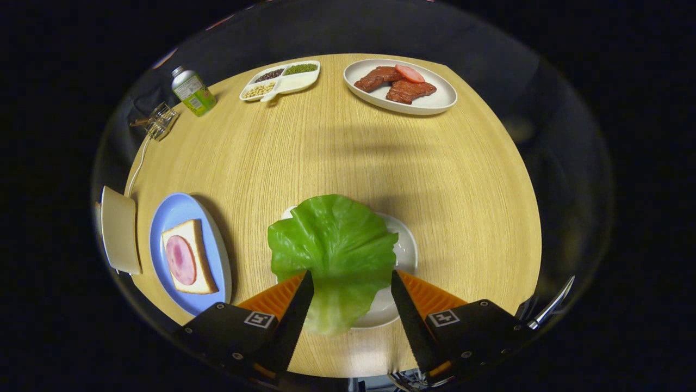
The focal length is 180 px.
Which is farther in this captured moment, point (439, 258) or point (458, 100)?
point (458, 100)

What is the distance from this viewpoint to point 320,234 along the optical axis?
0.14 metres

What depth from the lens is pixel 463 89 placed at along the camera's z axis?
266 millimetres

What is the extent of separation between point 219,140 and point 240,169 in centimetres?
10.6

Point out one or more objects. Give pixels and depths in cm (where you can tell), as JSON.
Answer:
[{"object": "white tray", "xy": [405, 250], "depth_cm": 16.4}, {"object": "blue plate", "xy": [174, 218]}]

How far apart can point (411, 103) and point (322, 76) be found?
19.5 centimetres

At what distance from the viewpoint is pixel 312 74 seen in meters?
0.25

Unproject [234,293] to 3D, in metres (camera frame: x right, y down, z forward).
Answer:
(-0.148, 0.129, 0.158)

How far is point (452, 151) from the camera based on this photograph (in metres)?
0.20

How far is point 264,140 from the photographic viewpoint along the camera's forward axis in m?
0.22

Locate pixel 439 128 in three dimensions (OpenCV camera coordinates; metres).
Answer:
(0.124, -0.123, 0.216)

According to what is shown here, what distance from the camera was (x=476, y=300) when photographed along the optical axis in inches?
5.72

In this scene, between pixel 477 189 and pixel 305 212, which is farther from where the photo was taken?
pixel 477 189

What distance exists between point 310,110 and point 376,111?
0.10 metres

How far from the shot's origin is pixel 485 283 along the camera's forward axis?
0.494ft

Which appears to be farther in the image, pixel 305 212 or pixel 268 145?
pixel 268 145

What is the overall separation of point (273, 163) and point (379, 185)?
0.14 meters

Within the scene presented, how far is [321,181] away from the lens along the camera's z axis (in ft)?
0.64
